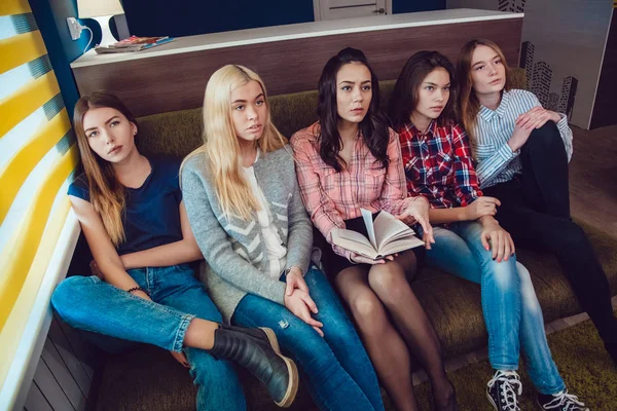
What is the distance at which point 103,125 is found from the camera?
1.35 metres

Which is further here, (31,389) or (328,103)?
(328,103)

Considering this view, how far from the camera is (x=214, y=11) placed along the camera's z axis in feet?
13.7

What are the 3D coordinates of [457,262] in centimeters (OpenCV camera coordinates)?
(50, 19, 142)

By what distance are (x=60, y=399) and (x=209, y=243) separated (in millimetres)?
572

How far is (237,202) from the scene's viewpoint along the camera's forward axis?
1.31 meters

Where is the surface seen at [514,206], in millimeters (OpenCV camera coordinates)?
(768, 2, 1566)

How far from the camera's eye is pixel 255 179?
1384 mm

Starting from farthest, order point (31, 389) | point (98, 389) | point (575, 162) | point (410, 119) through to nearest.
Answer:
point (575, 162)
point (410, 119)
point (98, 389)
point (31, 389)

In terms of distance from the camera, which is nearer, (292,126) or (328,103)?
(328,103)

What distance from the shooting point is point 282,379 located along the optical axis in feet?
3.49

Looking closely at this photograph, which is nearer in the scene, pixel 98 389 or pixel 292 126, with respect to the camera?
pixel 98 389

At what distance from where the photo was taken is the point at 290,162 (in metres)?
1.45

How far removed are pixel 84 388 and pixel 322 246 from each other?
0.89 m

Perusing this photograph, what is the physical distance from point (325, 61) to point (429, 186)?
0.80 m

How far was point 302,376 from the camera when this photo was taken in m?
1.18

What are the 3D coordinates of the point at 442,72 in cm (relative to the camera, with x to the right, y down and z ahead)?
(47, -47, 149)

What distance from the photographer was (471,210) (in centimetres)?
147

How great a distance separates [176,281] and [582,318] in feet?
5.00

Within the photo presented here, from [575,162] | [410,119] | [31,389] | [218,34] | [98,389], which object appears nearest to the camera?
[31,389]

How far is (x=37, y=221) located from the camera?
1.22 m

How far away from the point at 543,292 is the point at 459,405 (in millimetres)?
454

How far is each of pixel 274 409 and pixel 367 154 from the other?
2.89 feet
